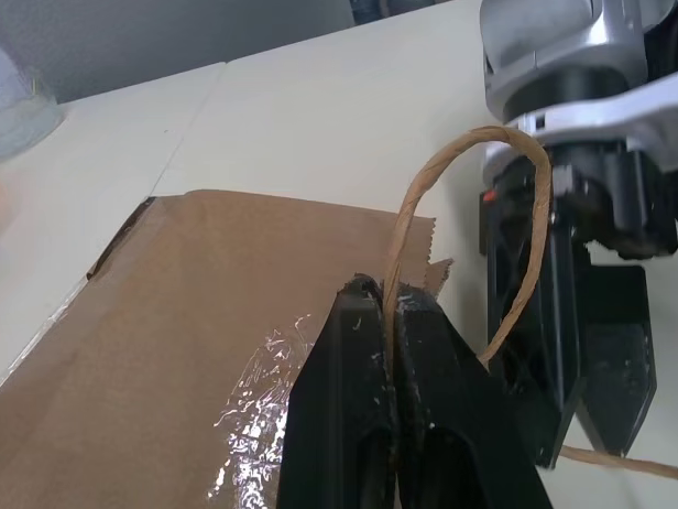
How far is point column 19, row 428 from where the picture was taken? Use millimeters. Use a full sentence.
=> The camera sees point column 19, row 428 at a depth of 232 mm.
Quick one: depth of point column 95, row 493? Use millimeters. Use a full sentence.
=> From the lens, point column 95, row 493 is about 195 mm away.
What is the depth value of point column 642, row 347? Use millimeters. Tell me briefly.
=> The depth of point column 642, row 347 is 141 mm.
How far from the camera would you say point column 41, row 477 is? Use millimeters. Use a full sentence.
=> By my estimate, point column 41, row 477 is 208 mm from the camera.
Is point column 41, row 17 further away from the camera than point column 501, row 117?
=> Yes.
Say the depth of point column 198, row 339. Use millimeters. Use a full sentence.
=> Point column 198, row 339 appears at a camera distance of 239 mm.
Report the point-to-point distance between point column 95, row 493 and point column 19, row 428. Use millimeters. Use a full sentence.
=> A string stretched from point column 95, row 493 to point column 19, row 428 would measure 74 mm.
